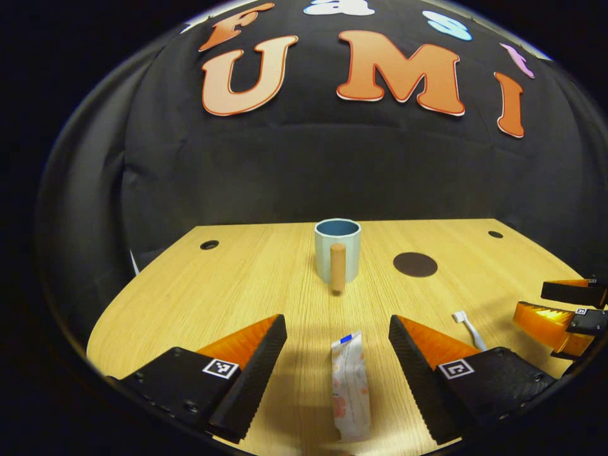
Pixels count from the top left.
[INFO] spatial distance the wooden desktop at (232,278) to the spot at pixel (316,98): 50 cm.
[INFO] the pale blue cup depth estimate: 29 cm.
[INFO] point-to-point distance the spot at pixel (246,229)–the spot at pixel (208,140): 33 cm.
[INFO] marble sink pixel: Marble sink not found.
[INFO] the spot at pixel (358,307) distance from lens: 30 cm.
